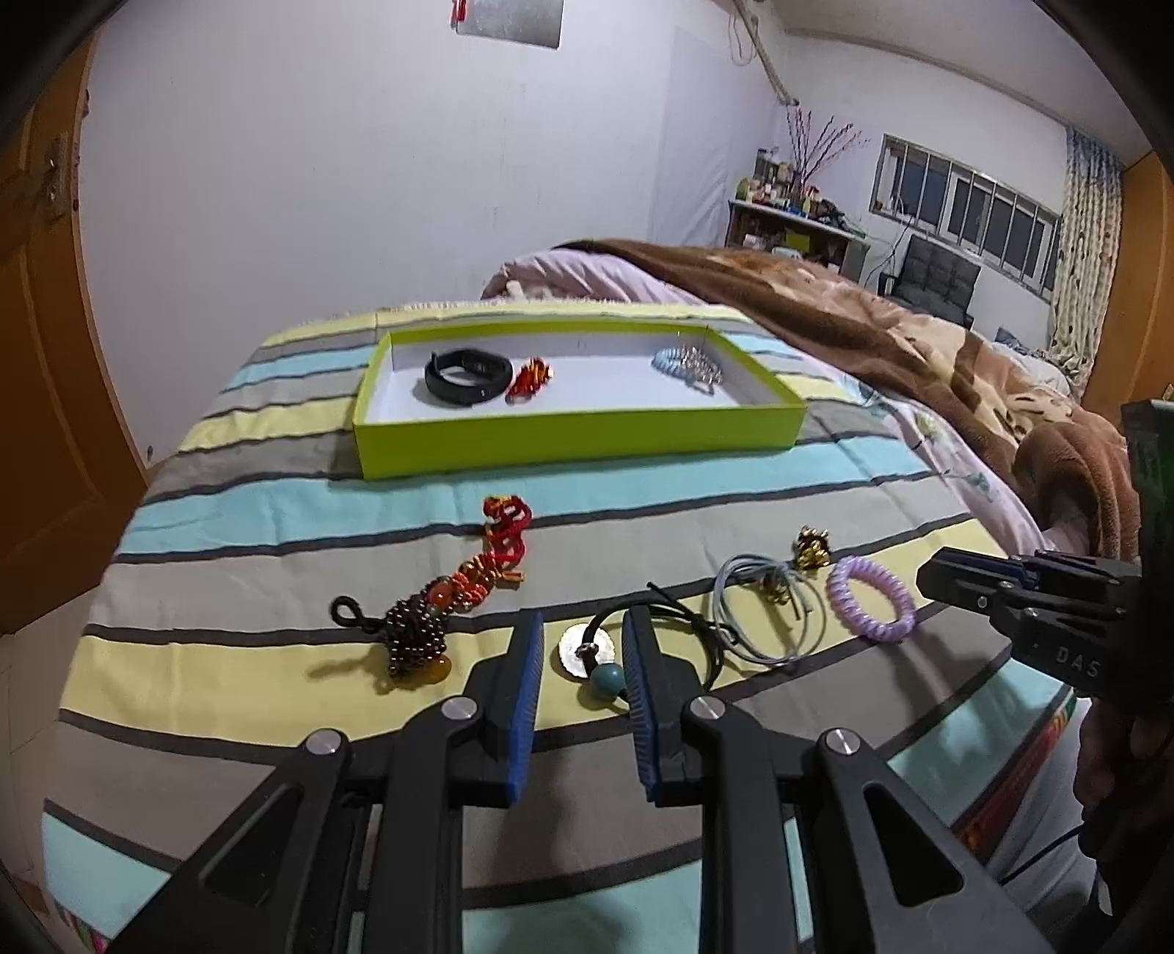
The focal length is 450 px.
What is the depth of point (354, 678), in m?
0.14
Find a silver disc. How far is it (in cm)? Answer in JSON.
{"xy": [580, 650], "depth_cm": 15.9}
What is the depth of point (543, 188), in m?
1.28
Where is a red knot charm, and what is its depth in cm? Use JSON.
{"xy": [530, 379], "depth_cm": 29.7}
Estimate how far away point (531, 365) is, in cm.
29.5
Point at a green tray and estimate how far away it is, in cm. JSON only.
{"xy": [580, 434], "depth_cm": 23.9}
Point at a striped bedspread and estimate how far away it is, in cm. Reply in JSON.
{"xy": [309, 514], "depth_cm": 20.1}
